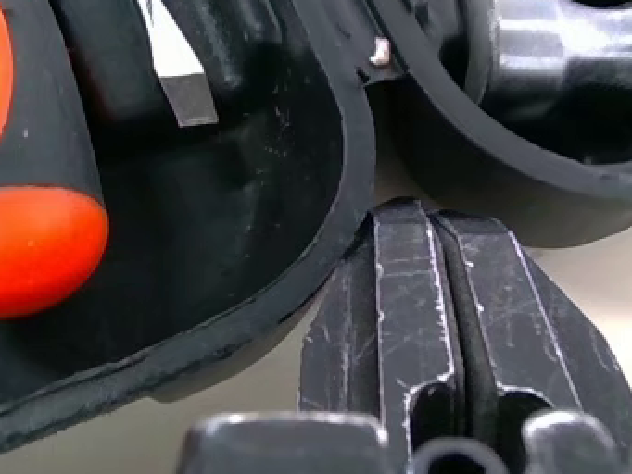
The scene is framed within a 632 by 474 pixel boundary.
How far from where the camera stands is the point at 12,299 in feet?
0.31

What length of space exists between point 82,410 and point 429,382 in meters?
0.04

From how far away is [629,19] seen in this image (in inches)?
4.52

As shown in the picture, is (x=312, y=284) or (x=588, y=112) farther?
(x=588, y=112)

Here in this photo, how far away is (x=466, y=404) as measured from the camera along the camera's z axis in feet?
0.22

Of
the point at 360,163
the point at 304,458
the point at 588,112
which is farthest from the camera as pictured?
the point at 588,112

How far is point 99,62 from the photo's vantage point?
0.11 meters

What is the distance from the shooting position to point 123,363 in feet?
0.28

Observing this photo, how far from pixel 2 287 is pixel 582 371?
0.226 ft

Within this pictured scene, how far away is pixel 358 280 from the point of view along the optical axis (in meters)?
0.08

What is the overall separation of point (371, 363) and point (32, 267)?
0.05m

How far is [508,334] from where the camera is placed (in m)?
0.07

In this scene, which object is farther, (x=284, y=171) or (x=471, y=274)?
(x=284, y=171)

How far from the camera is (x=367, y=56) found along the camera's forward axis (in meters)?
0.11

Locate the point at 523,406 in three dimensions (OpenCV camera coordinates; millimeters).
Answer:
(18, 15, 62)

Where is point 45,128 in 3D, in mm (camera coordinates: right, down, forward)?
(-35, -14, 97)

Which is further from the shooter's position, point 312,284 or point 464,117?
point 464,117

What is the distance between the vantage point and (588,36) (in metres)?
0.11

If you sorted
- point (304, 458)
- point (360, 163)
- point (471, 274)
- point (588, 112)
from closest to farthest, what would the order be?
point (304, 458) < point (471, 274) < point (360, 163) < point (588, 112)

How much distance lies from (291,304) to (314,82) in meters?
0.04

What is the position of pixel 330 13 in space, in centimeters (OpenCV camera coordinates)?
(0.2, -3.4, 11.0)

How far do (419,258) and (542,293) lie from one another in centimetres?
1.3

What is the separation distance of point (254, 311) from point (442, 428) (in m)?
0.03
